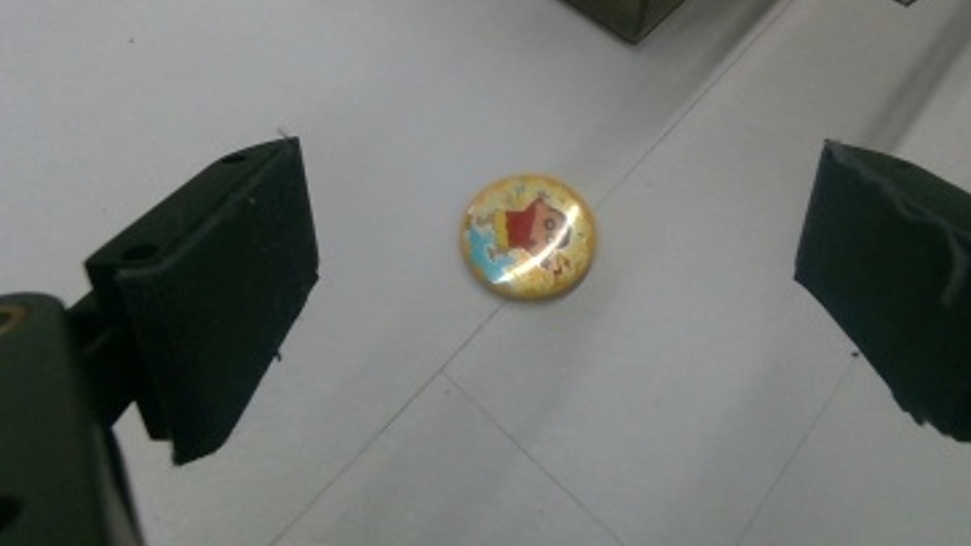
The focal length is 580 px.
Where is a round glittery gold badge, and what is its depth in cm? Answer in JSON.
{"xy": [528, 234], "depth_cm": 18.9}
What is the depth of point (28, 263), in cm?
18.8
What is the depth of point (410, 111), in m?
0.216
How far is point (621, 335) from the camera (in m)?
0.180
